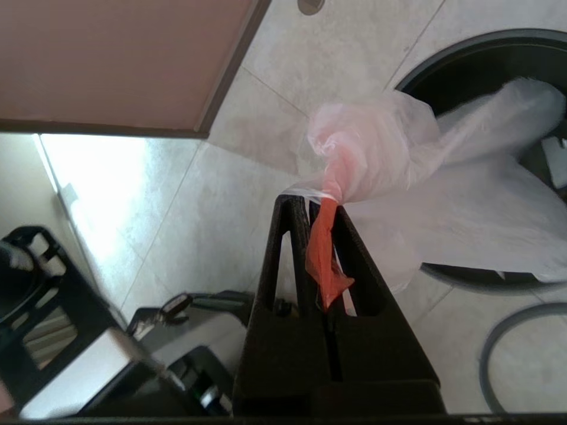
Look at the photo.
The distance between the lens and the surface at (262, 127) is 82.9 centimetres.
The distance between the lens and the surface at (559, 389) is 60.3 centimetres.
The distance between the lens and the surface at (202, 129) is 88.6 centimetres.
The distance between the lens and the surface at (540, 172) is 57.0 centimetres.
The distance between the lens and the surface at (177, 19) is 65.7 centimetres.
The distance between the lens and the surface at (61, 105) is 62.1 centimetres.
